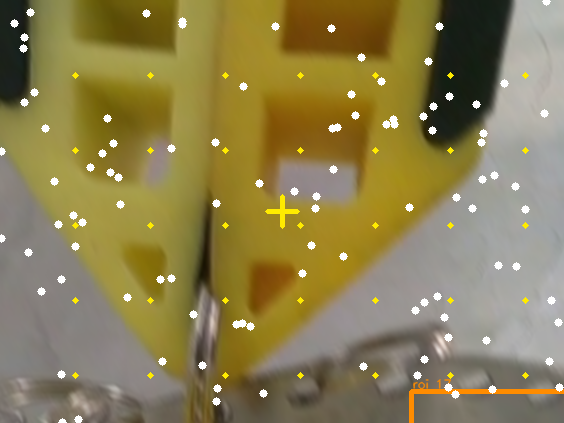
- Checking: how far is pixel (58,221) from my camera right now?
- 7.7 cm
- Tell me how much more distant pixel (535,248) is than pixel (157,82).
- 27.5 cm
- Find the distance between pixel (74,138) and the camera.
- 7.5 cm
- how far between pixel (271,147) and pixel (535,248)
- 29.2 cm
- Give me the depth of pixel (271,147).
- 7.9 cm
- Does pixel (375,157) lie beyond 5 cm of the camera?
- yep
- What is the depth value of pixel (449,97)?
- 7.0 cm
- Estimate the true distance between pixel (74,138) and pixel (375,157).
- 3.0 cm
